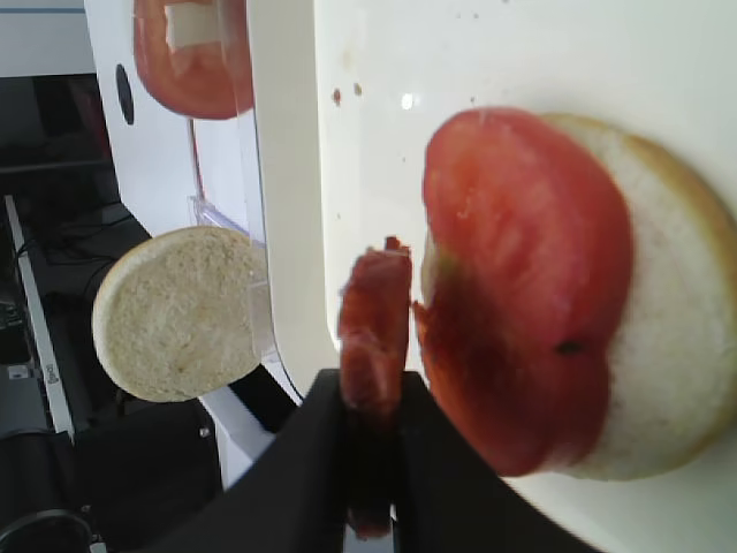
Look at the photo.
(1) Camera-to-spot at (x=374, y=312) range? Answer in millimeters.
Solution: 98 mm
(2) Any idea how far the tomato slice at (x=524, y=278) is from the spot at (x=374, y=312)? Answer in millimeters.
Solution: 39 mm
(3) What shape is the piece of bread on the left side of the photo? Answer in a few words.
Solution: Round, slightly oval
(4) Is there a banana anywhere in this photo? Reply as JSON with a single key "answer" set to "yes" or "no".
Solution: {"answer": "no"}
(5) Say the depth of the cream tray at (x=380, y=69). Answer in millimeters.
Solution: 189 mm
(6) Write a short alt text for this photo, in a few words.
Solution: Gripper holding reddish food during sandwich making
